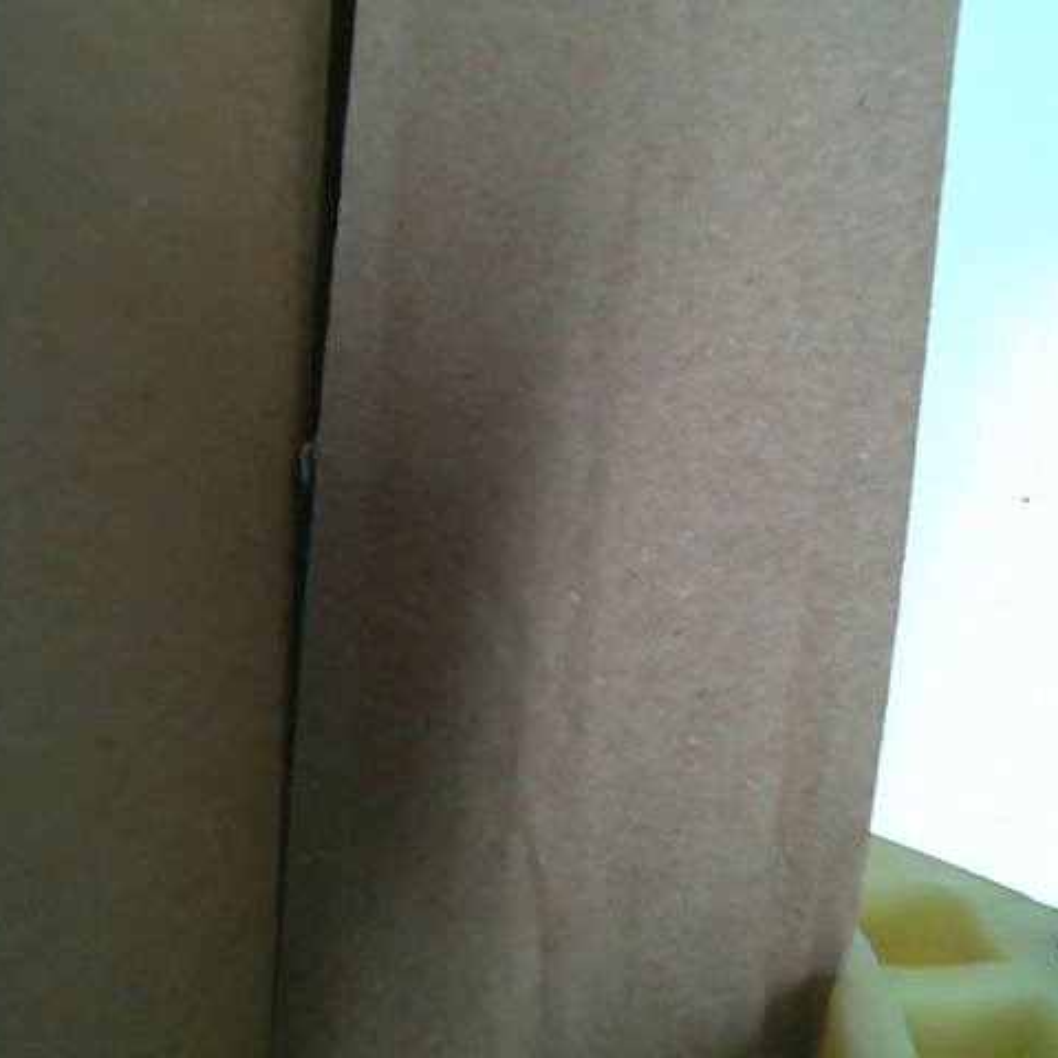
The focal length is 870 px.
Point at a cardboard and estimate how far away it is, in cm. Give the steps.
Location: (635, 254)
Endpoints: (317, 499), (901, 554)
Size in pixels = sqrt((901 - 317)**2 + (554 - 499)**2) = 587 px
Physical size ~ 4.4 cm
Depth = focal length * physical size / size in pixels = 870 * 4.4 / 587 = 6.5 cm
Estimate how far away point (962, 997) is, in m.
0.06
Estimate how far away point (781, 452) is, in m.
0.06
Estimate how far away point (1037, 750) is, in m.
0.15
